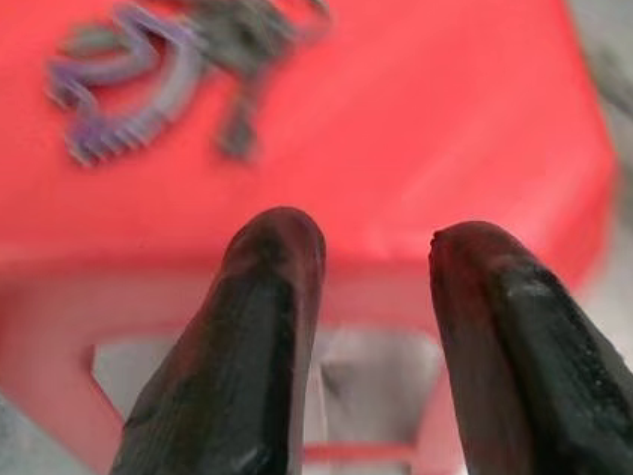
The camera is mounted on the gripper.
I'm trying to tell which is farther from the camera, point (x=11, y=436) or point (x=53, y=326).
Point (x=11, y=436).
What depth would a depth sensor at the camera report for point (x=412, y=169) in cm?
20.2 cm.
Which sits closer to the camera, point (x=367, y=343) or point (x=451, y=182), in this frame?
Point (x=451, y=182).
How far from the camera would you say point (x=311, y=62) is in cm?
22.0 cm.
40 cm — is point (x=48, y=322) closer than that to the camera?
Yes.
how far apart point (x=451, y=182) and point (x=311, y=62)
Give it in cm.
6.9 cm.
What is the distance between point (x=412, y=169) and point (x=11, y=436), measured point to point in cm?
53.9 cm.
